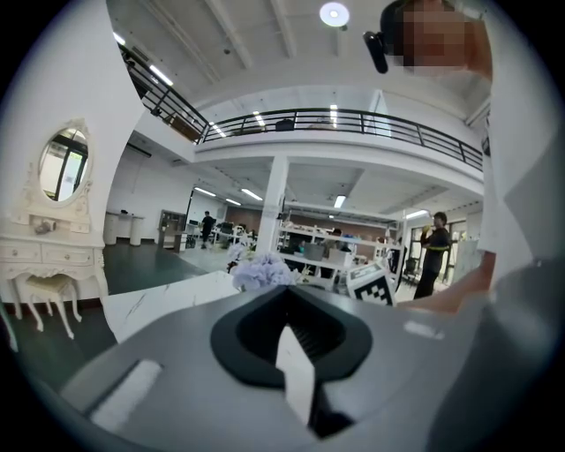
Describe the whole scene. A fisheye view shows a large, bright room with a railed upper level, and a dark gripper part fills the foreground. An ornate cream dressing table with an oval mirror and a stool stands on the left, and pale purple flowers are near the center. People in dark clothes stand farther back near cluttered desks and shelves, and someone whose face is blurred is close to the camera at the upper right.
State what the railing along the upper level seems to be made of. The railing seems to be made of dark-painted metal.
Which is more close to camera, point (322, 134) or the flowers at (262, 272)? flowers at (262, 272)
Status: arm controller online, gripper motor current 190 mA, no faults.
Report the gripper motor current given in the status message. 190 mA
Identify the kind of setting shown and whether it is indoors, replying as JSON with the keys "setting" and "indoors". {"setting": "large open workspace with an upper level", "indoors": true}
